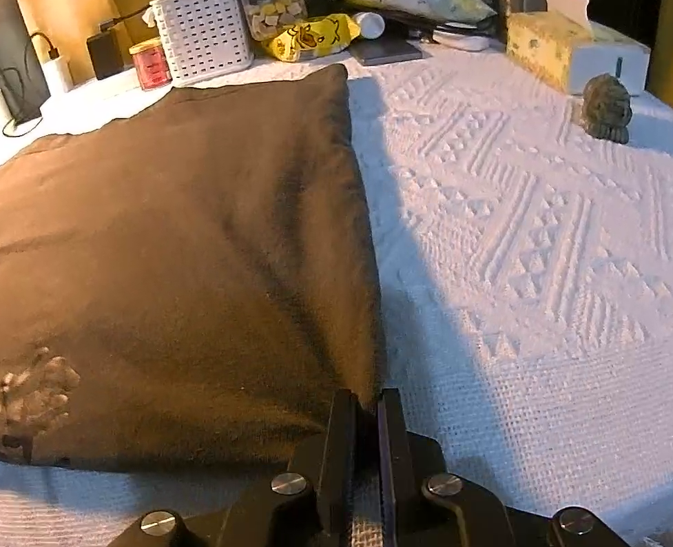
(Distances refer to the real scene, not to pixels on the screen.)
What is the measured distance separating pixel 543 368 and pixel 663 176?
0.578 ft

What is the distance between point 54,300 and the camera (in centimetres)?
18.3

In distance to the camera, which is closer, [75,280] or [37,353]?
[37,353]

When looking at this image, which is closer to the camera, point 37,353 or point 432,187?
point 37,353

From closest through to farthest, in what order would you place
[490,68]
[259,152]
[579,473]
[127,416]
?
[579,473]
[127,416]
[259,152]
[490,68]

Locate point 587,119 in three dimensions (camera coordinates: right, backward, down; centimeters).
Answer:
(17.2, -24.5, -11.0)

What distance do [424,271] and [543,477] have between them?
9.6cm

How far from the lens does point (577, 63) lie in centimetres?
27.0

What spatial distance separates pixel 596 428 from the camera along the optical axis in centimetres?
11.2

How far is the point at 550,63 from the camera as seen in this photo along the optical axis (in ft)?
0.98

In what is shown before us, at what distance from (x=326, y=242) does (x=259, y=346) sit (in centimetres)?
5.5

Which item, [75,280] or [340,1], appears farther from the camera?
[340,1]

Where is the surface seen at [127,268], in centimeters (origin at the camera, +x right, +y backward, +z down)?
(-10.3, -19.2, -0.3)

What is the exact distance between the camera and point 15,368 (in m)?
0.15

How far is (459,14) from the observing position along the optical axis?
1.297 ft

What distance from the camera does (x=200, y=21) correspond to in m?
0.40

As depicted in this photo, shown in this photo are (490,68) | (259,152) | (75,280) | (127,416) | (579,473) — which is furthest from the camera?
(490,68)

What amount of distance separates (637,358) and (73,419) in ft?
0.70

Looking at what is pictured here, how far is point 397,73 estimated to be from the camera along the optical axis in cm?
35.5

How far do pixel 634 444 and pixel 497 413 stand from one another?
1.95 inches

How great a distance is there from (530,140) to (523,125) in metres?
0.02

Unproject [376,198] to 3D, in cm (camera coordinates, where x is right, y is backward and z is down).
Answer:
(2.0, -21.6, -3.9)

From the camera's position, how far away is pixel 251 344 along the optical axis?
149mm
